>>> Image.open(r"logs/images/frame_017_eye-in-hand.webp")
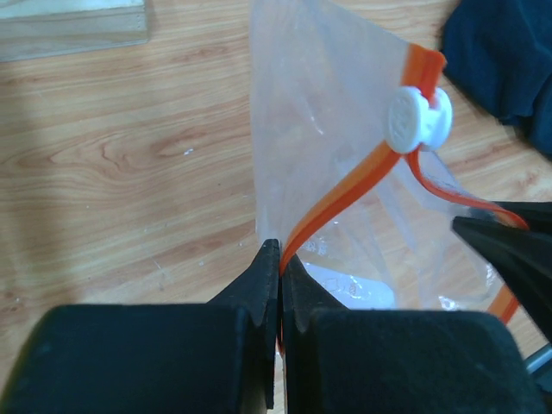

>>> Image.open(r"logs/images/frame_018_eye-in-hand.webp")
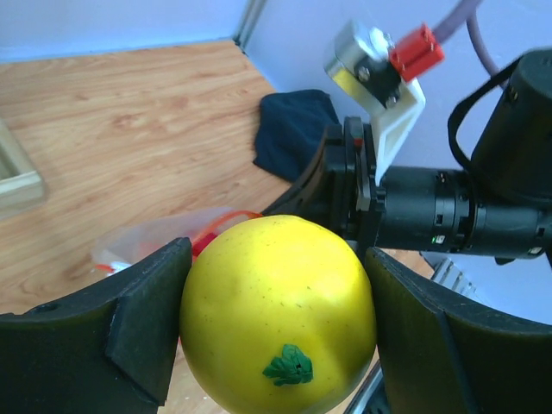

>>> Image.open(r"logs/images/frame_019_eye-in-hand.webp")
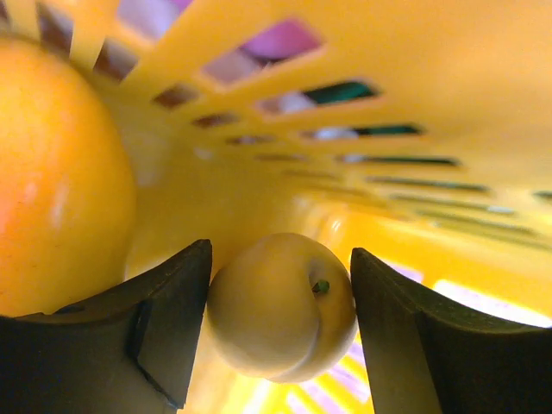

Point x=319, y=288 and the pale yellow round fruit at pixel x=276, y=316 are 2.2 cm apart.
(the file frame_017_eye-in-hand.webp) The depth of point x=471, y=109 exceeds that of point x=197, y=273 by 12.8 cm.
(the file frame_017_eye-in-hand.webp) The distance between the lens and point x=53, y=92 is 27.9 cm.
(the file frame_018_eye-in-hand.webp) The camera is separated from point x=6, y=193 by 36.4 cm.
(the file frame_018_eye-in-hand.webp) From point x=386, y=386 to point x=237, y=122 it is 61.2 cm.
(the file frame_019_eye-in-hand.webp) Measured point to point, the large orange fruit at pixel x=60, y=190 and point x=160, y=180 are 5.8 cm apart.
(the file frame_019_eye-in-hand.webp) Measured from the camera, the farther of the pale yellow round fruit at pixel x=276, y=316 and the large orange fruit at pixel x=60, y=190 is the pale yellow round fruit.
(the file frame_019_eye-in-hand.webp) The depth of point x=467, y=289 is 13.5 cm.
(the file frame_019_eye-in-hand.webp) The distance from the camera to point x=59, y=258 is 8.4 cm.
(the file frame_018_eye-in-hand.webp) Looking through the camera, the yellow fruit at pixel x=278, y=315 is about 10.0 cm away.
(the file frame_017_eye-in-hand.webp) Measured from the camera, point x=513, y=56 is 38.5 cm away.
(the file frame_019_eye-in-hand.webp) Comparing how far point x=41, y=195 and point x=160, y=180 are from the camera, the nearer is point x=41, y=195.
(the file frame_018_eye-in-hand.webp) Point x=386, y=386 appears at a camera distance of 11.3 cm.
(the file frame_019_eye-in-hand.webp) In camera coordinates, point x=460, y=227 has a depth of 12.8 cm.
